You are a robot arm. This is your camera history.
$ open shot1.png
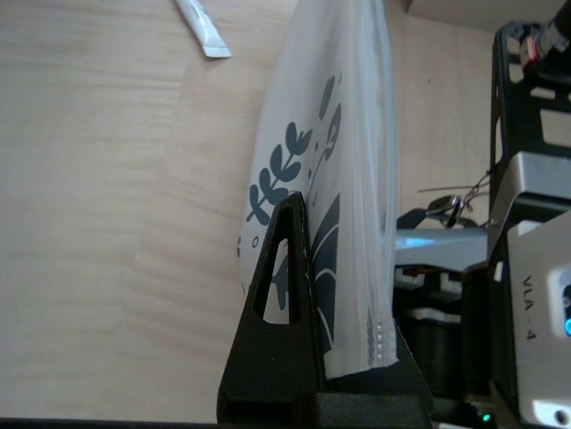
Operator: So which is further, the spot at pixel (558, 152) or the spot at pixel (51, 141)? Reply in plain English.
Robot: Comparing the spot at pixel (558, 152) with the spot at pixel (51, 141), the object at greater depth is the spot at pixel (558, 152).
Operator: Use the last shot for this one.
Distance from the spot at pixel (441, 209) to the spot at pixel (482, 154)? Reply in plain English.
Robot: The actual distance between the spot at pixel (482, 154) and the spot at pixel (441, 209) is close to 32.7 inches.
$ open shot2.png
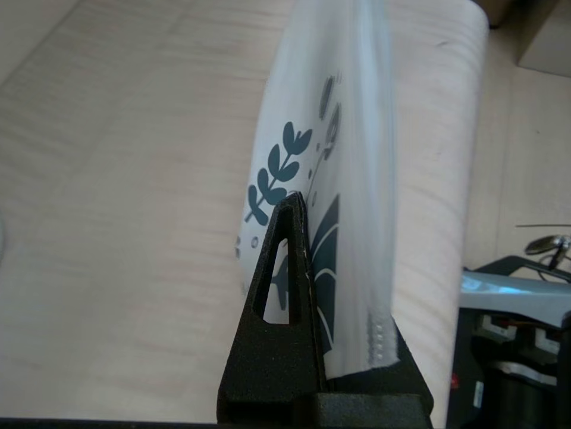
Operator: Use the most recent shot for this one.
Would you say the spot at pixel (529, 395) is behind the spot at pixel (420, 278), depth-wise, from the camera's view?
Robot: yes
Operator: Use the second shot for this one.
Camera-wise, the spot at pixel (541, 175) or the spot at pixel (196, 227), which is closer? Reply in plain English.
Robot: Of the spot at pixel (541, 175) and the spot at pixel (196, 227), the camera is closer to the spot at pixel (196, 227).
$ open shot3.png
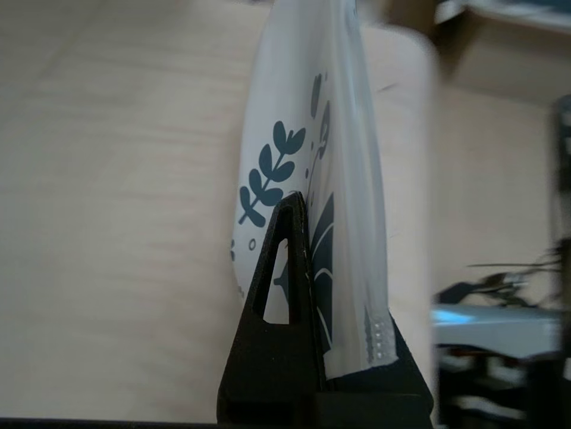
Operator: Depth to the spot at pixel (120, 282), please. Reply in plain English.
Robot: The distance from the camera to the spot at pixel (120, 282) is 7.0 inches.
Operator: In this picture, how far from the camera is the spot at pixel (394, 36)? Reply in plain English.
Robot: Measured from the camera, the spot at pixel (394, 36) is 11.9 inches away.
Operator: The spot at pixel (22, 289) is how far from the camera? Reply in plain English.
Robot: The spot at pixel (22, 289) lies at roughly 6.8 inches from the camera.
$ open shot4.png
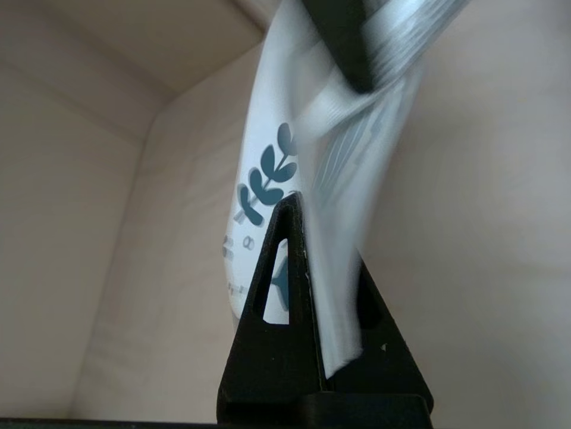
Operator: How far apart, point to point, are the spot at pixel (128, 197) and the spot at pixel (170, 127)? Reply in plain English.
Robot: A string stretched from the spot at pixel (128, 197) to the spot at pixel (170, 127) would measure 3.2 inches.
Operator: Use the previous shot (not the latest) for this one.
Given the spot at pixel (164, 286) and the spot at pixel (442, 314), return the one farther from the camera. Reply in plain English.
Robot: In terms of distance to the camera, between the spot at pixel (164, 286) and the spot at pixel (442, 314) the larger belongs to the spot at pixel (442, 314).
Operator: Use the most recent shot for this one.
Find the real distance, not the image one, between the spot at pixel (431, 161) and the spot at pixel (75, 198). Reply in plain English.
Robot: The distance separating the spot at pixel (431, 161) and the spot at pixel (75, 198) is roughly 12.7 inches.
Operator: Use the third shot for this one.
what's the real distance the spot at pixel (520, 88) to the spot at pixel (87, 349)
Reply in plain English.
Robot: Between the spot at pixel (520, 88) and the spot at pixel (87, 349), the distance is 66.1 inches.
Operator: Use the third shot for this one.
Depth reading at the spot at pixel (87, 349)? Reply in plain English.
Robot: Looking through the camera, the spot at pixel (87, 349) is about 6.4 inches away.
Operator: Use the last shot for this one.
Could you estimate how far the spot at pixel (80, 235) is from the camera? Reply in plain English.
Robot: Looking through the camera, the spot at pixel (80, 235) is about 13.9 inches away.
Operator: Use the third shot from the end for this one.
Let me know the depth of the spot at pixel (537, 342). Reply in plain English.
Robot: The range from the camera to the spot at pixel (537, 342) is 30.3 inches.
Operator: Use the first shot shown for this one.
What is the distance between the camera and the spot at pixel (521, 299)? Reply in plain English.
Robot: The spot at pixel (521, 299) sits 15.4 inches from the camera.
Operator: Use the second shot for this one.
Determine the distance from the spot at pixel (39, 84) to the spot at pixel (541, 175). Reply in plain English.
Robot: As the crow flies, the spot at pixel (39, 84) to the spot at pixel (541, 175) is 53.4 inches.
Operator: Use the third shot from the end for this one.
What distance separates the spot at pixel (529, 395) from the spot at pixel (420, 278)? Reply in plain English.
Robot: The segment joining the spot at pixel (529, 395) and the spot at pixel (420, 278) has a length of 26.0 inches.
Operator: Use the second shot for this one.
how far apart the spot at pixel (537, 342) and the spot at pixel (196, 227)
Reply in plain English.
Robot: Between the spot at pixel (537, 342) and the spot at pixel (196, 227), the distance is 31.7 inches.
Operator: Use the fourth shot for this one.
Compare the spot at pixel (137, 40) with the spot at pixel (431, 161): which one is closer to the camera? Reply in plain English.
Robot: Of the spot at pixel (431, 161) and the spot at pixel (137, 40), the one nearer the lens is the spot at pixel (431, 161).
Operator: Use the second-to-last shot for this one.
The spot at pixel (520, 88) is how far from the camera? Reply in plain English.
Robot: The depth at the spot at pixel (520, 88) is 56.9 inches.
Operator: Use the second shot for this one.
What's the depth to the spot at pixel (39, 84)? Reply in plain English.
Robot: The depth at the spot at pixel (39, 84) is 11.8 inches.
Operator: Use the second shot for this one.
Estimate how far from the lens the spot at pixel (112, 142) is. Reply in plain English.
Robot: The depth at the spot at pixel (112, 142) is 10.6 inches.
